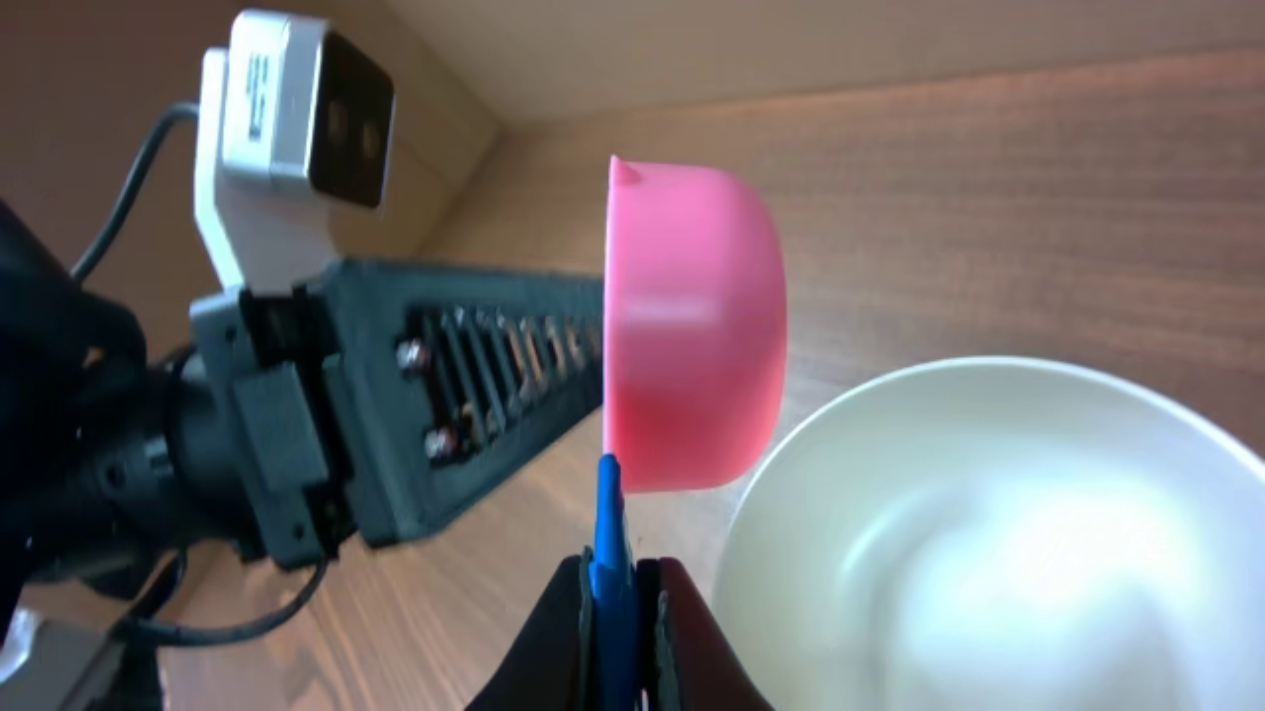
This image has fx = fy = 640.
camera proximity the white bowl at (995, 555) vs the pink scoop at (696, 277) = the pink scoop
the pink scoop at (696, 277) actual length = 0.06 metres
